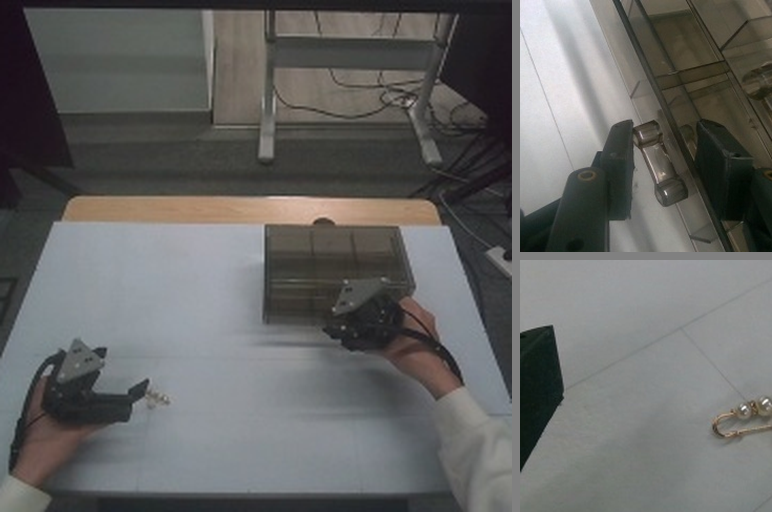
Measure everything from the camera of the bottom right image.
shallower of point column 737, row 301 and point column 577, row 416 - point column 577, row 416
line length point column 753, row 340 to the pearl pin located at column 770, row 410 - 44 mm
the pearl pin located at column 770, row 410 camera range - 135 mm
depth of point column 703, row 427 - 138 mm
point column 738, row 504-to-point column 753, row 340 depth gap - 38 mm
